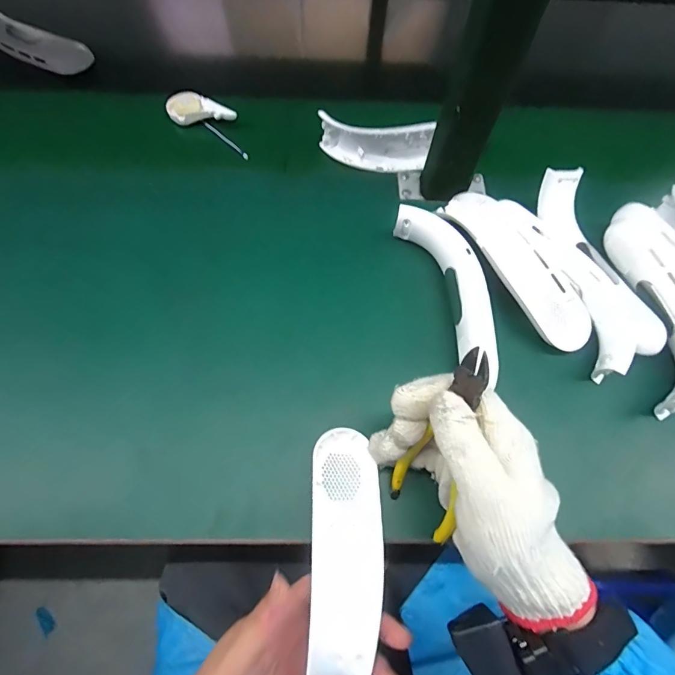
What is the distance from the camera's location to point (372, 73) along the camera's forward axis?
123.2 centimetres

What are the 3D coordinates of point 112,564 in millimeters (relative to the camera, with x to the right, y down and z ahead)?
(-545, 548, 990)

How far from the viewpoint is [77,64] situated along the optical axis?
546 mm

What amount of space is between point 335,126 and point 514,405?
0.363 m

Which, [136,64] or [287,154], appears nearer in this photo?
[287,154]

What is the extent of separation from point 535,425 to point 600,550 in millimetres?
937

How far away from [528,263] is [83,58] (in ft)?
2.056

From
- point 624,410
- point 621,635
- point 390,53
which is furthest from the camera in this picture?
point 390,53

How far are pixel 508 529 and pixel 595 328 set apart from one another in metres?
0.248

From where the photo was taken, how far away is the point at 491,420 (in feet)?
0.855

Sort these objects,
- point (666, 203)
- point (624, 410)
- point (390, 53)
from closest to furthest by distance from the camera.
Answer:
point (624, 410)
point (666, 203)
point (390, 53)

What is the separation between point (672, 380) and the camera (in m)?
0.373

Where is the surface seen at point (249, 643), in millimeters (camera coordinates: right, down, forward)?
(-55, 192, 257)

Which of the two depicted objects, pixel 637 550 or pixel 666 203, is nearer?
pixel 666 203

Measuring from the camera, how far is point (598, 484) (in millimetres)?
355

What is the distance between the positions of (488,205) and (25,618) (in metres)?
1.257

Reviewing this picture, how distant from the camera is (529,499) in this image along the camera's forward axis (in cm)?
24.1

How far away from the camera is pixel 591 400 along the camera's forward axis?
0.386m

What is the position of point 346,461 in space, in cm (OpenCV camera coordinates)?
(0.8, 10.4, 34.4)

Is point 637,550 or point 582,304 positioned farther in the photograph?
point 637,550

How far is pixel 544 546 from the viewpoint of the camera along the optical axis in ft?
0.768

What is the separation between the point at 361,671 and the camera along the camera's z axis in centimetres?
27.8

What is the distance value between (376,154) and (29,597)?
118.9 centimetres
